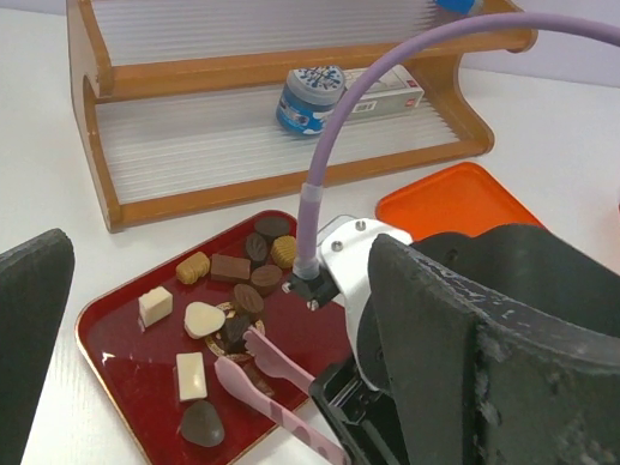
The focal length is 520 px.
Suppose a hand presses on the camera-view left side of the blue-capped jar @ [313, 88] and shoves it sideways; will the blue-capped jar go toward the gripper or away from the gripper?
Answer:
away from the gripper
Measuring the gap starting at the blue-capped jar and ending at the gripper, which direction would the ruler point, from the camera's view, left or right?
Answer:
left
